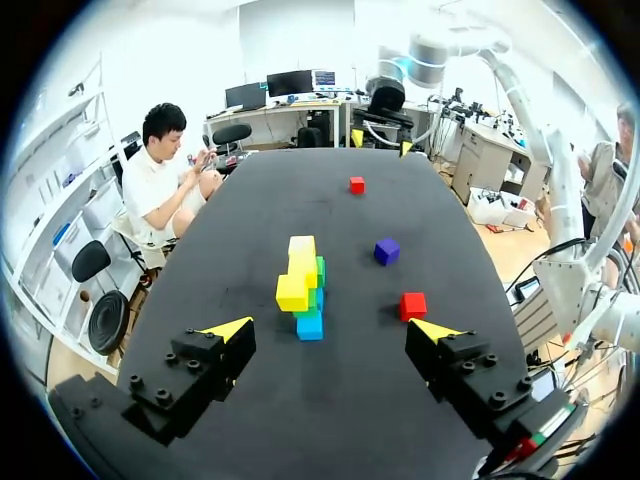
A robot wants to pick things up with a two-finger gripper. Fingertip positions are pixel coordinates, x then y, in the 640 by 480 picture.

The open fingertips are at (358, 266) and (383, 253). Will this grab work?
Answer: No

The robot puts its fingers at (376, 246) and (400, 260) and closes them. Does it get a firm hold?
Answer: Yes

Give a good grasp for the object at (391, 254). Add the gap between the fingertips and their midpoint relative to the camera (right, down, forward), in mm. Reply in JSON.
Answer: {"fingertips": [[373, 245], [395, 268]], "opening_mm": 61, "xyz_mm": [92, 20, 351]}

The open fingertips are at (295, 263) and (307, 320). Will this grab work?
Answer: No

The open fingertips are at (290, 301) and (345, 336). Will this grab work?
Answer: No

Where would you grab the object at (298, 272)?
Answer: [[278, 269], [328, 295]]

